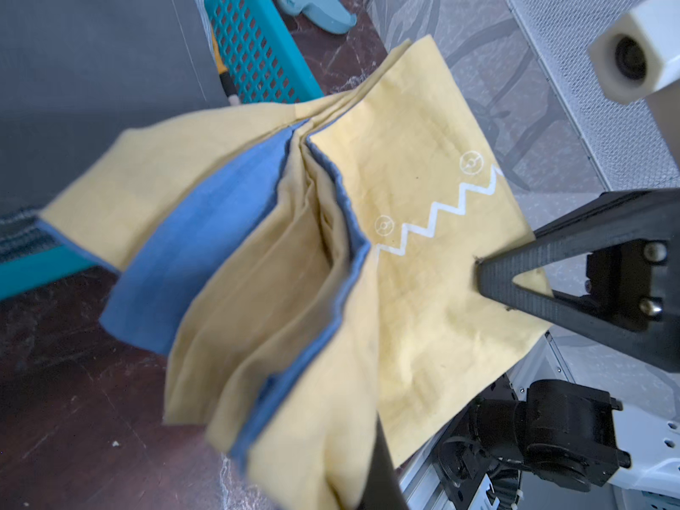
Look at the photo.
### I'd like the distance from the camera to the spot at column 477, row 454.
Estimated at 353 mm.

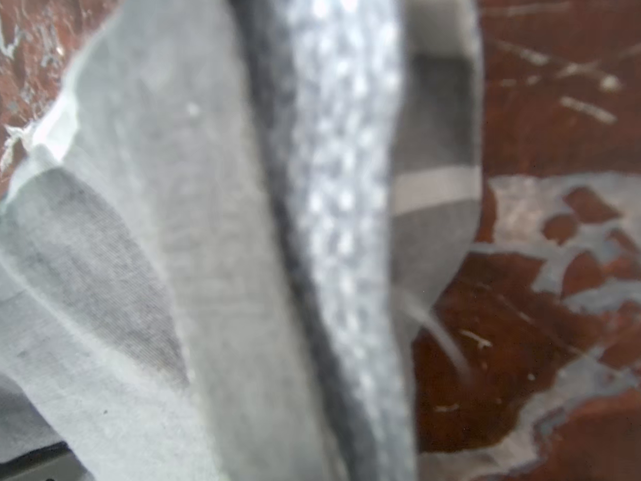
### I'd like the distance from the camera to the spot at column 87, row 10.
Estimated at 93 mm.

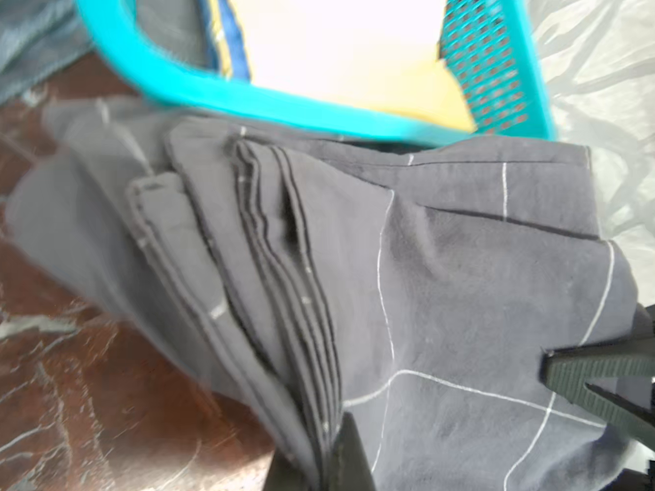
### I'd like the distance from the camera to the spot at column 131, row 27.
Estimated at 101 mm.

